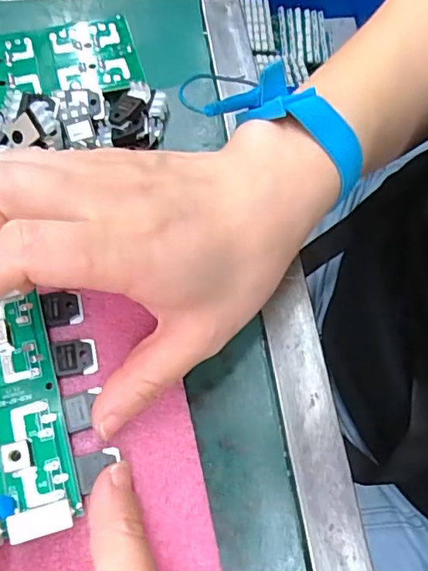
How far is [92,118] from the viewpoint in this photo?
28.3cm

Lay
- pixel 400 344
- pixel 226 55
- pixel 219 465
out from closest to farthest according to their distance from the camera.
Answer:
1. pixel 219 465
2. pixel 226 55
3. pixel 400 344

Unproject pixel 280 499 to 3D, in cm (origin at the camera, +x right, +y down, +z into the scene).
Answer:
(2.8, 9.2, 22.2)

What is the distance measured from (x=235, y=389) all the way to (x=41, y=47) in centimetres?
22.1

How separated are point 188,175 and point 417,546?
1.126ft

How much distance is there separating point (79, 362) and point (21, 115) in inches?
5.23

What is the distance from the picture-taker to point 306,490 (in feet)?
0.73

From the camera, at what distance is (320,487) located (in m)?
0.22

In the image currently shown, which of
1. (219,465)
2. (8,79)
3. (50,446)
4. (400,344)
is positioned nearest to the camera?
(50,446)

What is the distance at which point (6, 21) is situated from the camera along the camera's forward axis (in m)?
0.31

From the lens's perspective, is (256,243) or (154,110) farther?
(154,110)

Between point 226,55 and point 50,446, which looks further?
point 226,55

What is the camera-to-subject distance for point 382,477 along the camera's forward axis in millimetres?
362

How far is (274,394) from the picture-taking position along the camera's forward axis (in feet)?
0.79

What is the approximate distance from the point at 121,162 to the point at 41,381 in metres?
0.10

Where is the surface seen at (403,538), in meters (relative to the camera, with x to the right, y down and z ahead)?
(0.141, 0.191, 0.394)

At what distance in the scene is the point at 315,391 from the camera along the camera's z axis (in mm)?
239

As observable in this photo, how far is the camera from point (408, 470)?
351mm

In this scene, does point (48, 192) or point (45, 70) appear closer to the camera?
point (48, 192)

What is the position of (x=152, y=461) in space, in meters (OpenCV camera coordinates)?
(-0.026, 0.073, 0.210)

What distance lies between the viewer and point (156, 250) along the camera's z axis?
0.18 meters

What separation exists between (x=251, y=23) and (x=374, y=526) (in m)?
1.14

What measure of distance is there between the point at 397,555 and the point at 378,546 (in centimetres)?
1.5
